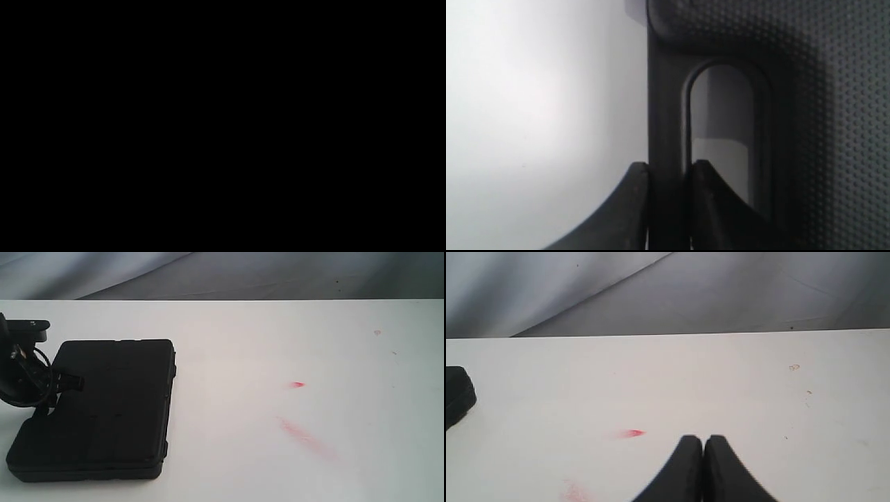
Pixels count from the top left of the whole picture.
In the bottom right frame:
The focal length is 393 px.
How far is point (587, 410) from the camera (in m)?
0.51
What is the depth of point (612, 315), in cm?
102.5
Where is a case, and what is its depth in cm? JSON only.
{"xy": [455, 397], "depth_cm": 47.7}
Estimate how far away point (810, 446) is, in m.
0.41
